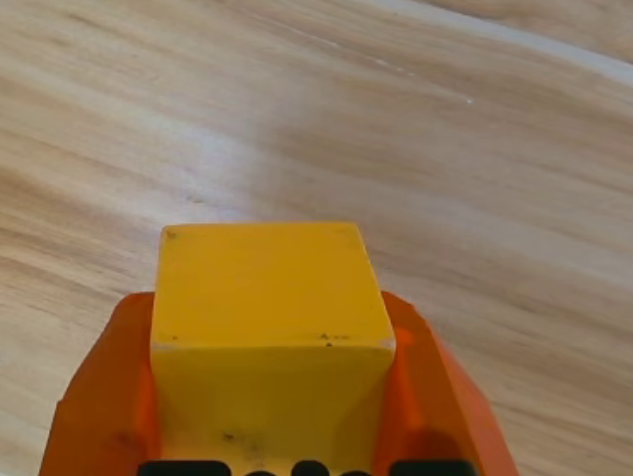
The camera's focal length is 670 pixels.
How much greater is the camera distance to the spot at x=7, y=461 than to the spot at x=444, y=104?
About 39 mm.
How far back from the lens is the spot at x=53, y=401?
About 249 mm.
Please compare the spot at x=534, y=82 and the spot at x=362, y=330 and say which is nearer to the camera.
The spot at x=362, y=330.
Quick one: depth of the spot at x=67, y=307?
About 239 mm.
